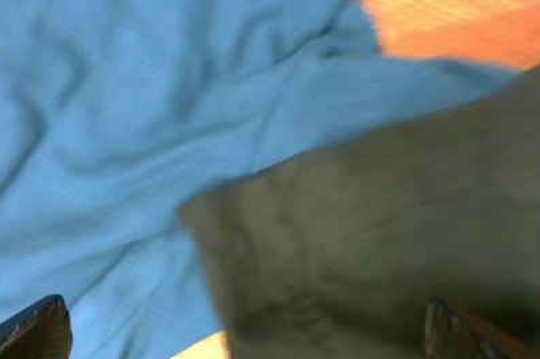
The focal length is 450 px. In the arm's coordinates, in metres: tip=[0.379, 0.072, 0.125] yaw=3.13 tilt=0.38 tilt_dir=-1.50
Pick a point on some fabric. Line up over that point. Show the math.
Fabric: at (501, 206)
Where the gripper would land: (257, 210)
Error right in the image ≈ 0.126 m
Error up in the image ≈ 0.001 m
Image right, in the arm's axes = (cos(yaw), sin(yaw)) = (cos(3.13), sin(3.13)) = (-1.000, 0.012)
Image up, in the arm's axes = (-sin(yaw), cos(yaw)) = (-0.012, -1.000)
Move = error right * image right + error up * image up = 0.126 * (-1.000, 0.012) + 0.001 * (-0.012, -1.000) = (-0.126, 0.001) m
Target = tip + move = (0.379, 0.072) + (-0.126, 0.001) = (0.253, 0.073) m
Distance to move = sqrt((-0.126)^2 + 0.001^2) = 0.126 m
Lined up to begin with (within 0.02 m)? 0.126 >= 0.02, so no
